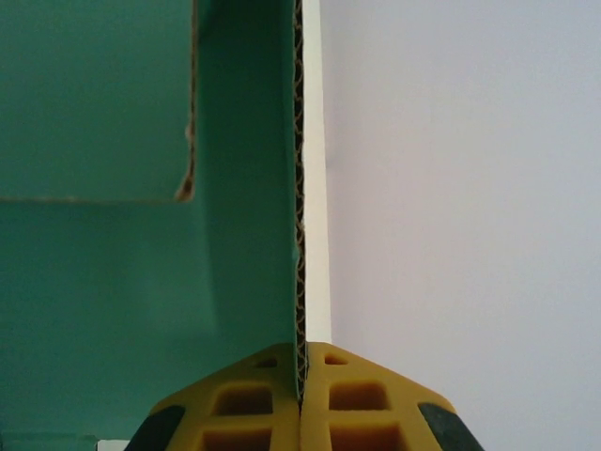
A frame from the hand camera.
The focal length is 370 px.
Along the viewing direction, how far away is pixel [335, 115], in inches? Tell me briefly.
Answer: About 17.6 inches.
Find the depth of pixel [394, 96]. Answer in inches. Tell me briefly.
Answer: That's 17.3 inches.
Now find how far pixel [394, 96] is from pixel [538, 326]. Answer in inches. Tell me briefly.
Answer: approx 13.5 inches
